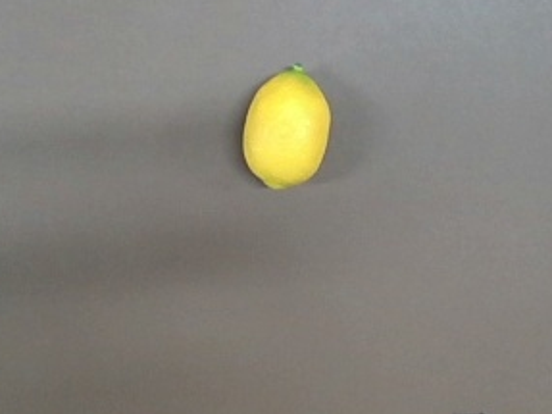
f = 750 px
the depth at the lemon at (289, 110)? Somewhere near 52.3 cm.
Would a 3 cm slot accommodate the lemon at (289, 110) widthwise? no
